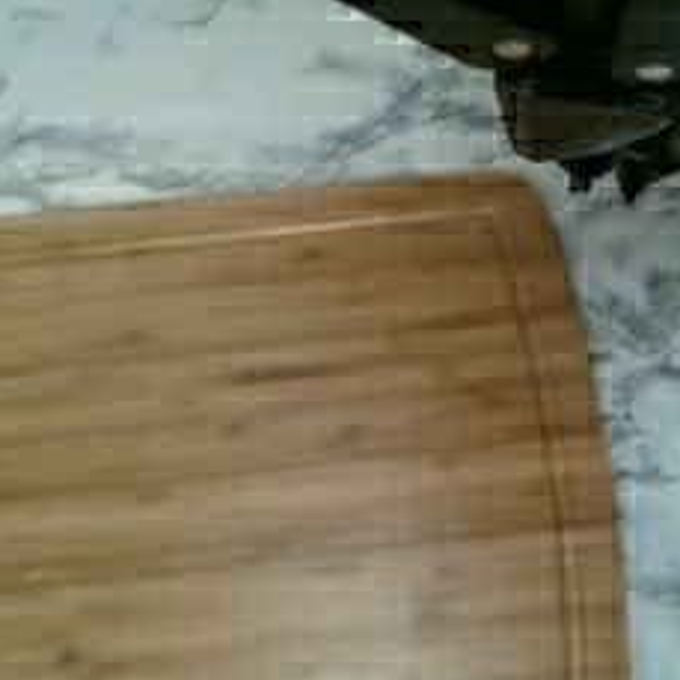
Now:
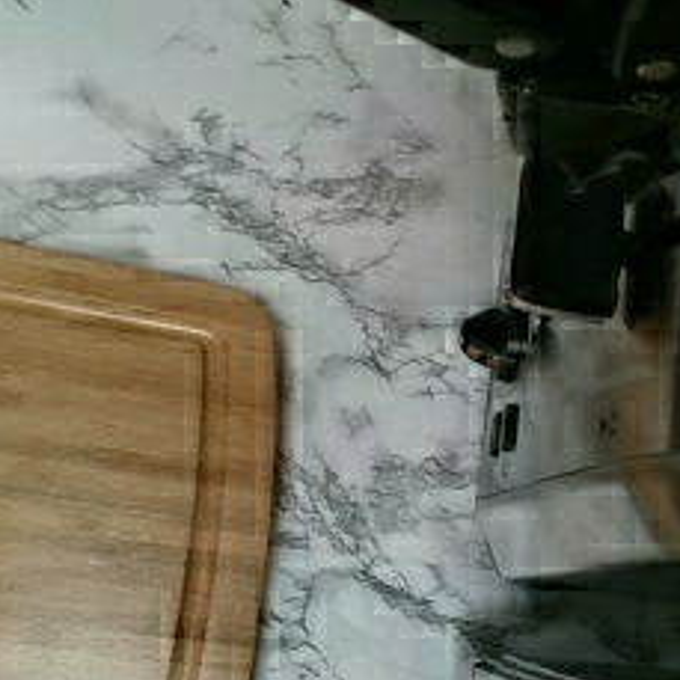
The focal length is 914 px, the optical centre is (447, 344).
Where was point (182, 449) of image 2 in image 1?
[500, 301]
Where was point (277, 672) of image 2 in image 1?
[623, 457]
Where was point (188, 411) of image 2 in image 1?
[494, 272]
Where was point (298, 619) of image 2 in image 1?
[625, 413]
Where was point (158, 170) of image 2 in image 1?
[402, 103]
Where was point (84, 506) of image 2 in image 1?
[443, 361]
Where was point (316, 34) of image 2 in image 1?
out of view
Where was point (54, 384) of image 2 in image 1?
[390, 279]
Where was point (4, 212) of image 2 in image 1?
[303, 170]
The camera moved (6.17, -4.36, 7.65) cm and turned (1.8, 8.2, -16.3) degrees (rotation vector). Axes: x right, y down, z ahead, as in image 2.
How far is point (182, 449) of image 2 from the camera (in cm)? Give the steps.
Match in image 1: (500, 301)
Lens distortion: small
Corrected for the turn = (500, 301) rotated by (-1.8, -8.2, 16.3) degrees = (377, 327)
Parallax in x = 377 − 182 = 195 px
Pixels from centre = 377 − 447 = -70 px
Depth = (focal length × move right − pixels from centre × move ahead) ÷ parallax = (914 × 6.17 − (-70) × 7.65) ÷ 195 = (5639.38 − (-535.5)) ÷ 195 = 6174.88 ÷ 195 = 31.7 cm
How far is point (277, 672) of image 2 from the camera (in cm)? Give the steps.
Match in image 1: (623, 457)
Lens distortion: small
Corrected for the turn = (623, 457) rotated by (-1.8, -8.2, 16.3) degrees = (450, 510)
Parallax in x = 450 − 277 = 173 px
Pixels from centre = 450 − 447 = 3 px
Depth = (focal length × move right − pixels from centre × move ahead) ÷ parallax = (914 × 6.17 − 3 × 7.65) ÷ 173 = (5639.38 − 22.95) ÷ 173 = 5616.43 ÷ 173 = 32.5 cm
